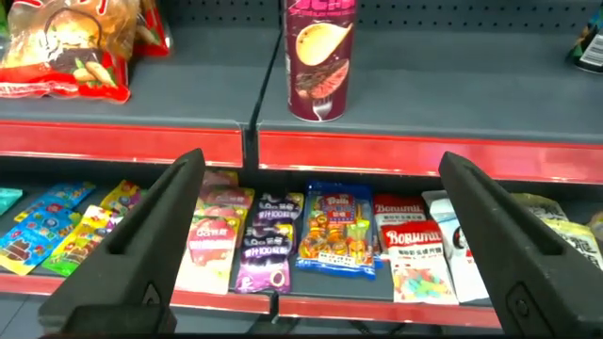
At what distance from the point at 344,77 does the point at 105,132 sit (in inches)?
10.12

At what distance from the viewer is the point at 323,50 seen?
270 mm

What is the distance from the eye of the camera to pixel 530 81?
1.293 feet

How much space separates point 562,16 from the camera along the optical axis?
480 mm

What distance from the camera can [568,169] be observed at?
0.310 metres

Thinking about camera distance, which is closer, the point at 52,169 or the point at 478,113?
the point at 478,113

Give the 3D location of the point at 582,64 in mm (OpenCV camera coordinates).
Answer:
(376, -149, 412)

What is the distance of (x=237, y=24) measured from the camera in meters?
0.525

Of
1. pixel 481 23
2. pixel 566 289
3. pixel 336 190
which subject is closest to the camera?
pixel 566 289

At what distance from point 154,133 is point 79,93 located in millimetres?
128

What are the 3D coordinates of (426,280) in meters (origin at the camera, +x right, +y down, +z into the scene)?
(0.243, 0.206, 0.604)

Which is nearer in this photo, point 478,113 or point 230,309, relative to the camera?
point 478,113

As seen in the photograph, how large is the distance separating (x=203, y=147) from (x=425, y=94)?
0.860ft

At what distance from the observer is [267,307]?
60.4 centimetres

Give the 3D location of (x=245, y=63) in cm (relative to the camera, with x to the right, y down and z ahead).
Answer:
(-8.0, -15.6, 42.7)

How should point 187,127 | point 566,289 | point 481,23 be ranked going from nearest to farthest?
point 566,289, point 187,127, point 481,23

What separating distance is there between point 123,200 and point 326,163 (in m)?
0.631

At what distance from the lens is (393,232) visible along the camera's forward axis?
2.145 ft

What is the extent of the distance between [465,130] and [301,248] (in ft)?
1.348

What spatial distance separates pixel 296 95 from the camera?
30.8cm

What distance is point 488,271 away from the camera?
9.8 cm

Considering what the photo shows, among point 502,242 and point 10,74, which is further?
point 10,74

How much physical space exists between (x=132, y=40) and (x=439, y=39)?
45.9cm
